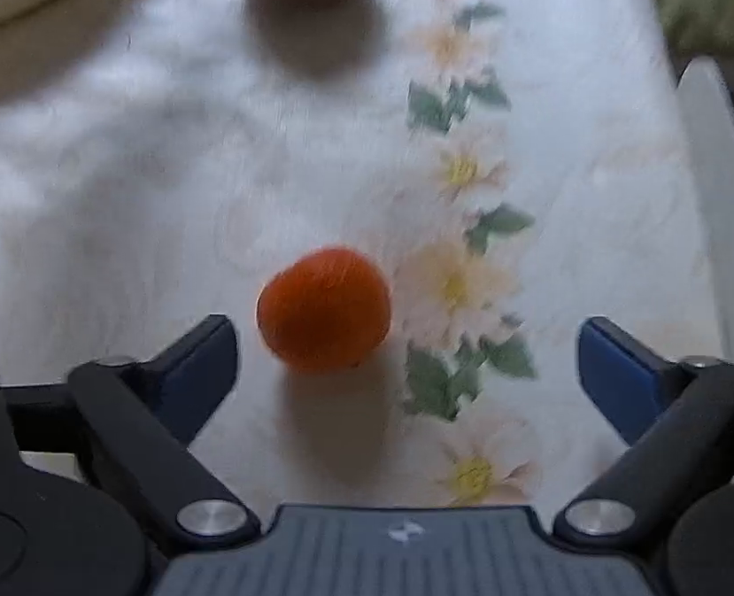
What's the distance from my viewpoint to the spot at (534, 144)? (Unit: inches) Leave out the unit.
8.1
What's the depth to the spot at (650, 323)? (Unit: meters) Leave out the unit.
0.172
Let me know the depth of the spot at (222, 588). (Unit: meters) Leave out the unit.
0.053
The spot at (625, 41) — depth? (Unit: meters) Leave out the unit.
0.212
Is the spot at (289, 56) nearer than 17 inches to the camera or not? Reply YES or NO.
YES.
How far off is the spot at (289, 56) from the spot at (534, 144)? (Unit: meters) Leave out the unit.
0.099
